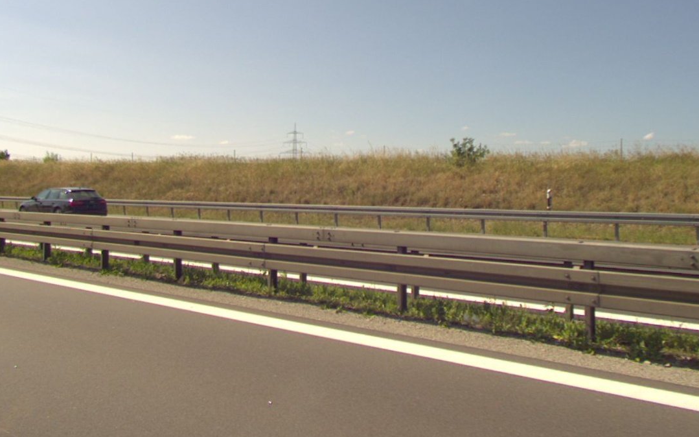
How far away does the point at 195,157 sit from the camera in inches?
1736

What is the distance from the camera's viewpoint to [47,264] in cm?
1176

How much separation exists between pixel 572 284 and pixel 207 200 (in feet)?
95.1

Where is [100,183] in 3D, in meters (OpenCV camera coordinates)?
(-16.55, -2.23, 41.72)

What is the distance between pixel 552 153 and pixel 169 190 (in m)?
20.6

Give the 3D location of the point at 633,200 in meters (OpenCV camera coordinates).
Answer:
(9.27, -0.64, 22.00)

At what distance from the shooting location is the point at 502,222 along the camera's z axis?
23.0 meters

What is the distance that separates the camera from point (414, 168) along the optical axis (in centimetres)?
2981

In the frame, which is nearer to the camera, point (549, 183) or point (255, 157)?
point (549, 183)

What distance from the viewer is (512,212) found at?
20.5 metres

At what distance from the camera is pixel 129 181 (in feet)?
131

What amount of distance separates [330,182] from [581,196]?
38.6 feet

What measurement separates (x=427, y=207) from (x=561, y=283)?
65.5 feet

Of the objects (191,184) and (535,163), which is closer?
(535,163)

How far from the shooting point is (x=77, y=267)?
11115mm

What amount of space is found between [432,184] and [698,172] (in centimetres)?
949

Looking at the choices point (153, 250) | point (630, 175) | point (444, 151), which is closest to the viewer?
point (153, 250)

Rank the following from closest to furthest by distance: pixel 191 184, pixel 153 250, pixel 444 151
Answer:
pixel 153 250, pixel 444 151, pixel 191 184

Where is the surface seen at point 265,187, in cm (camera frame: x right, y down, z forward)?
(-429, -156, 3234)

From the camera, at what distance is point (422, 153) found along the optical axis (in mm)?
31340

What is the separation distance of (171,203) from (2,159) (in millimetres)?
34922

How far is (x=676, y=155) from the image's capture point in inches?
986

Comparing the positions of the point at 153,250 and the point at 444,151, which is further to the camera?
the point at 444,151
